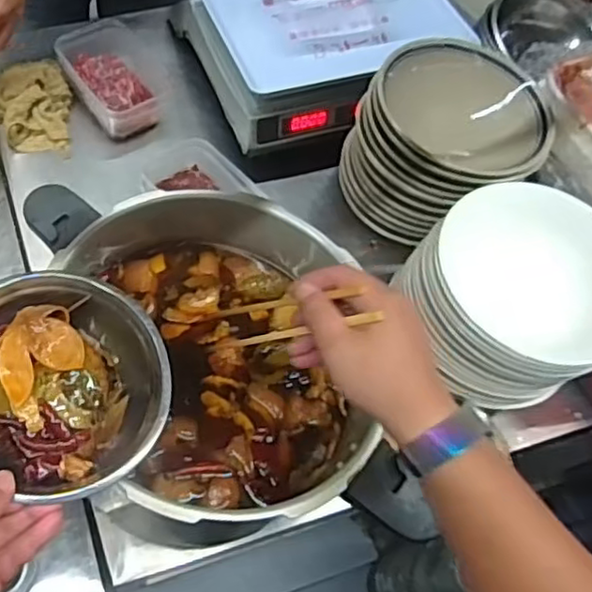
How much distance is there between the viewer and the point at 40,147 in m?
0.841

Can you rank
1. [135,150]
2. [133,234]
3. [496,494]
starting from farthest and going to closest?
[135,150], [133,234], [496,494]

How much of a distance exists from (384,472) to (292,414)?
0.113 m

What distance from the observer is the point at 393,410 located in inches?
17.75

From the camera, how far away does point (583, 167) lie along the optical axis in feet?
2.715

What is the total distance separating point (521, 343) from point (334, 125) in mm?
355

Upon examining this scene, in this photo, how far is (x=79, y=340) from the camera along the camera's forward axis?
486mm

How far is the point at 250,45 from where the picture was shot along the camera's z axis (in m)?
0.847

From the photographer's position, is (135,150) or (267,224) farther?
(135,150)

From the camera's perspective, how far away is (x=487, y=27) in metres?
0.969

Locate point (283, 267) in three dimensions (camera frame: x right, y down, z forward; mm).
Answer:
(-22, -33, 729)

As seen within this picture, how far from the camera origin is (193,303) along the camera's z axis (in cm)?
68.8

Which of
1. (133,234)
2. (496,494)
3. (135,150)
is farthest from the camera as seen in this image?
(135,150)

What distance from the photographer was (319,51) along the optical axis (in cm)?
88.1

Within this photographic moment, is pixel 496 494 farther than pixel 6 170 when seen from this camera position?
No

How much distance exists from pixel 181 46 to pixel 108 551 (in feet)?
2.373

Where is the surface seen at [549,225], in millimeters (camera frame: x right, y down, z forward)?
(255, -80, 792)

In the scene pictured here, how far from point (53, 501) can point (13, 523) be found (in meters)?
0.030

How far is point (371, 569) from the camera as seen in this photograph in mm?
1497

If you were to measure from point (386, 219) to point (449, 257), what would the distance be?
0.087m

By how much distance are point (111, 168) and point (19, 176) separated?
0.130 m

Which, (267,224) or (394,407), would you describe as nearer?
(394,407)

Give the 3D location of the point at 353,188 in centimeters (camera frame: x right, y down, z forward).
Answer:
(6.0, -14.0, 86.7)
